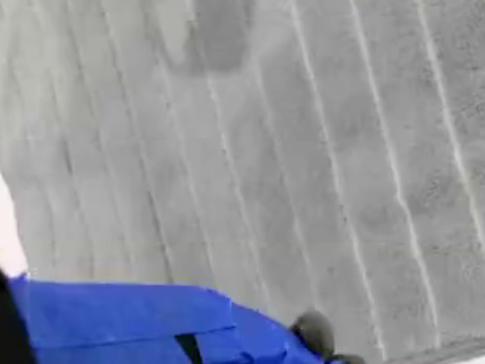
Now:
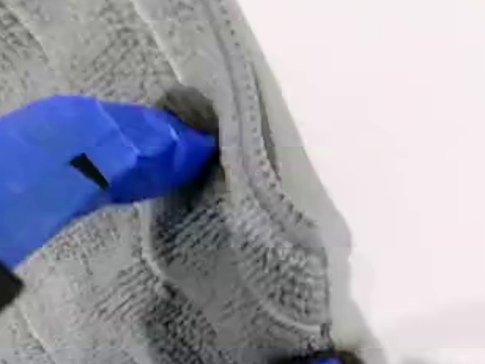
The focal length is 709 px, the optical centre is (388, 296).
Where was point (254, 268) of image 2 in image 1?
out of view
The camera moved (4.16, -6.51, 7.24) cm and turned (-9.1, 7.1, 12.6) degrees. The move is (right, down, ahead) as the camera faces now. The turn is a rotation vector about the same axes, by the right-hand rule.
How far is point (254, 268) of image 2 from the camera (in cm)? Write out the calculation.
In image 1: out of view, so can't triangulate
Depth ≈ 15.3 cm
